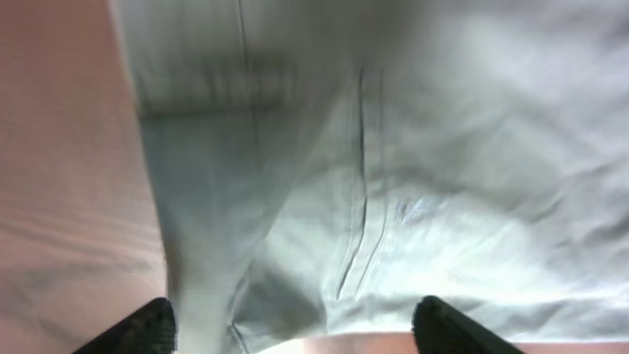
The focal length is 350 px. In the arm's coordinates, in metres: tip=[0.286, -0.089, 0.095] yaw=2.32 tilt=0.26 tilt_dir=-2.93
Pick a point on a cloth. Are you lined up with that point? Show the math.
Cloth: at (432, 179)
Spot straight below the gripper: (268, 208)
Error right in the picture ≈ 0.098 m
Error up in the picture ≈ 0.016 m
Picture right, in the arm's axes = (cos(yaw), sin(yaw)) = (cos(2.32), sin(2.32)) = (-0.681, 0.732)
Picture up, in the arm's axes = (-sin(yaw), cos(yaw)) = (-0.732, -0.681)
Move = error right * picture right + error up * picture up = 0.098 * (-0.681, 0.732) + 0.016 * (-0.732, -0.681) = (-0.078, 0.061) m
Goal = tip + move = (0.286, -0.089) + (-0.078, 0.061) = (0.208, -0.028) m
Length of the move = sqrt((-0.078)^2 + 0.061^2) = 0.099 m
Lined up (within 0.02 m)? 0.099 >= 0.02, so no
